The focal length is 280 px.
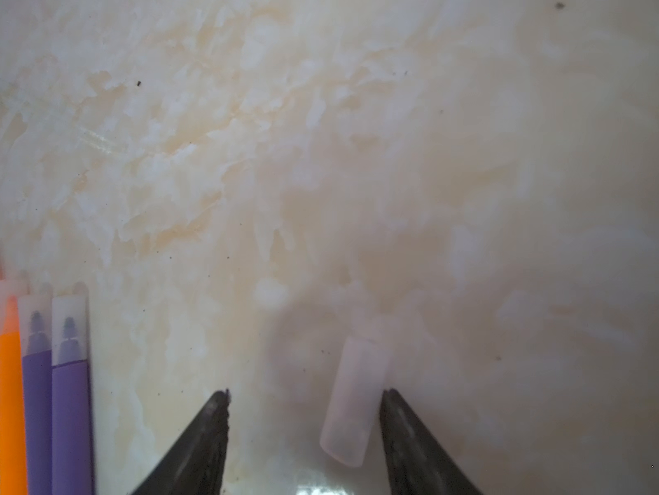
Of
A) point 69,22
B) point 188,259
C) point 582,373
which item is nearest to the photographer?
point 582,373

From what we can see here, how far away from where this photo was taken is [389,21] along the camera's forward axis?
0.12 m

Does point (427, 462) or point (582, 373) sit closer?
point (427, 462)

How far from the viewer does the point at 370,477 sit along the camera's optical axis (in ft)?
0.33

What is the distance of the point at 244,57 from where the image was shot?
0.15 metres

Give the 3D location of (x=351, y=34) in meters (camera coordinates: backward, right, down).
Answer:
(-0.128, 0.009, -0.091)

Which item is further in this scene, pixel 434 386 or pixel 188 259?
pixel 188 259

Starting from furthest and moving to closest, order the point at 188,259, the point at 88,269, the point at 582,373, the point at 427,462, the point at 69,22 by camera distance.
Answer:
the point at 69,22
the point at 88,269
the point at 188,259
the point at 582,373
the point at 427,462

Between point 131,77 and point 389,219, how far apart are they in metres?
0.20

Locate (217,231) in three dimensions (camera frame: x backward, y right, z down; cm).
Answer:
(-13.4, -5.7, -0.7)

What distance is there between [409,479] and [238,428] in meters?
0.07

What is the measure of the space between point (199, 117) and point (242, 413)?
14.4 centimetres

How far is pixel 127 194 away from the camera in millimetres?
159

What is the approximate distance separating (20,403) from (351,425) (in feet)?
0.67

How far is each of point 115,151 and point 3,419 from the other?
0.17m

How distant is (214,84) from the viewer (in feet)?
0.49

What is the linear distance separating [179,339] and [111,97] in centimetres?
16.8

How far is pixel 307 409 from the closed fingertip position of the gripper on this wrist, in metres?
0.02

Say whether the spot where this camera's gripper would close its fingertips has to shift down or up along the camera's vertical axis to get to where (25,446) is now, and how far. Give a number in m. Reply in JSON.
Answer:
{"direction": "down", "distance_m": 0.057}

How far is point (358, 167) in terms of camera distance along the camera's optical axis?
0.387ft

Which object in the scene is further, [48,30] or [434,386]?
[48,30]

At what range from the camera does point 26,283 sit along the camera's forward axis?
0.18m

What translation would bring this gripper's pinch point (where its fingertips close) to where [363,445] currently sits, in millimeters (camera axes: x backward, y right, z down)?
(-7, 21, 16)

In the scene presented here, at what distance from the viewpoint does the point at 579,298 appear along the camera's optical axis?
91 millimetres

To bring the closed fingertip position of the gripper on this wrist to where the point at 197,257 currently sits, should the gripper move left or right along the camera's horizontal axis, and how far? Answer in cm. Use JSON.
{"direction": "left", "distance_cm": 6.0}

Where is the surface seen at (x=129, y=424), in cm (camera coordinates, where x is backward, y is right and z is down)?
(-13.3, -10.4, 8.6)

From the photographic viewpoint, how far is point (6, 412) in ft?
0.48
